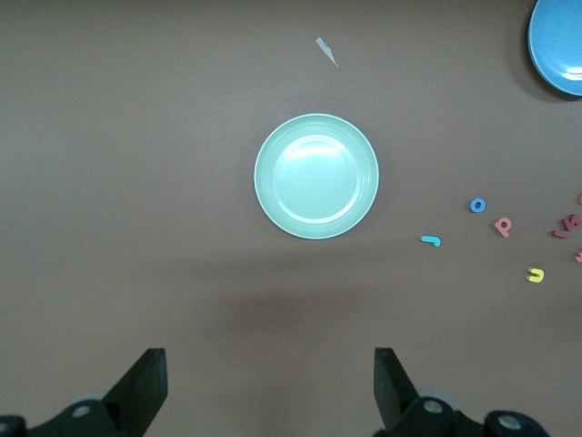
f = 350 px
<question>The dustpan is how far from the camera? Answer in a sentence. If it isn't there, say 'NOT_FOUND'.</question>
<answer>NOT_FOUND</answer>
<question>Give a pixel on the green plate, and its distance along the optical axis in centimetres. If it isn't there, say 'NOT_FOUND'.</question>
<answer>[315, 176], 57.6 cm</answer>
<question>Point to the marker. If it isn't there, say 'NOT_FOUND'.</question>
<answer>NOT_FOUND</answer>
